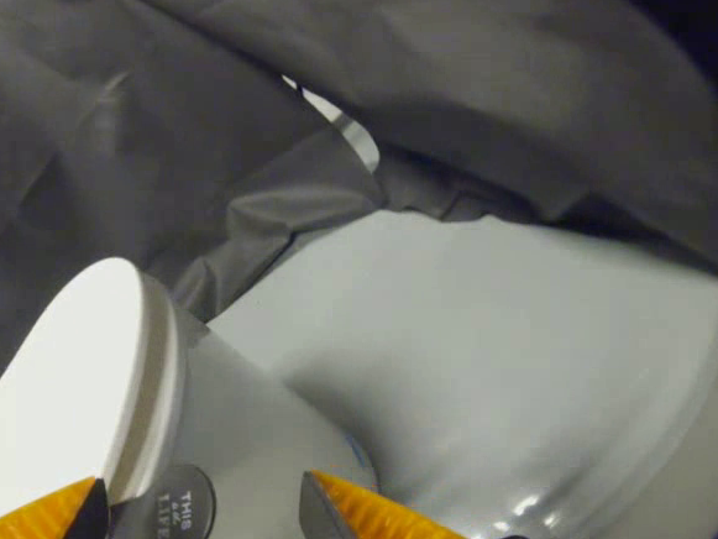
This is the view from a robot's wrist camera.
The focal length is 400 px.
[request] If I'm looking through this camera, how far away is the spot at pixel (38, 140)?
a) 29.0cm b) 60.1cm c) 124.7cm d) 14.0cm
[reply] b) 60.1cm
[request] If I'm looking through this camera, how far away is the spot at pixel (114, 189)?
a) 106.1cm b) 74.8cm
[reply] b) 74.8cm
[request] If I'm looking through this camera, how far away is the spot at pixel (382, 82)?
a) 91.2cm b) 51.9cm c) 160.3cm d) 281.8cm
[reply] b) 51.9cm
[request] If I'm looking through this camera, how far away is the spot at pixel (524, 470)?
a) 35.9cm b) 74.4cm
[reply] a) 35.9cm
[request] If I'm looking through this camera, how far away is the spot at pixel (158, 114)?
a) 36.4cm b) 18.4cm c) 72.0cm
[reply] c) 72.0cm
